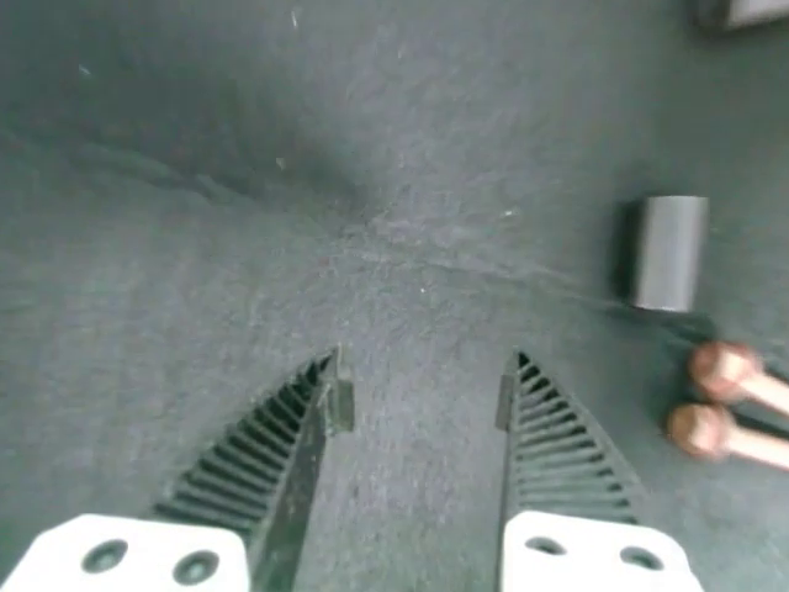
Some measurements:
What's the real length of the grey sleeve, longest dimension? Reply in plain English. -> 33 mm, roughly.
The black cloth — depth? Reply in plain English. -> Its depth is about 164 mm.
